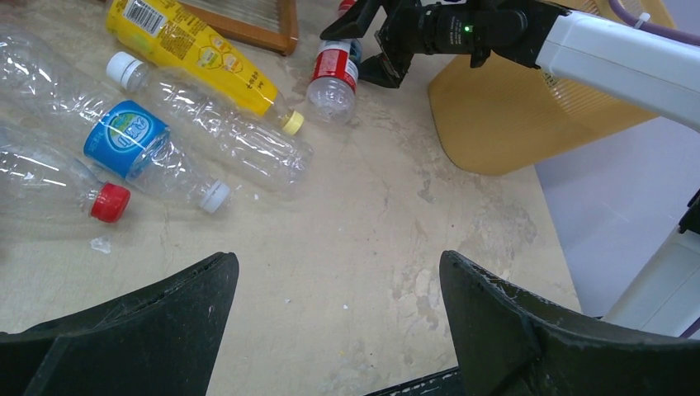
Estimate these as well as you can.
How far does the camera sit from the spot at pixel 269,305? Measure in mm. 373
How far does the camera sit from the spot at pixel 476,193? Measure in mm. 630
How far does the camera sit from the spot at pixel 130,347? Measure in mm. 77
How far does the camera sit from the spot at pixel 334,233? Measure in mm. 445
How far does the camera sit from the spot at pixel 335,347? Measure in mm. 395
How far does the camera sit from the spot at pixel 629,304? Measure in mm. 362
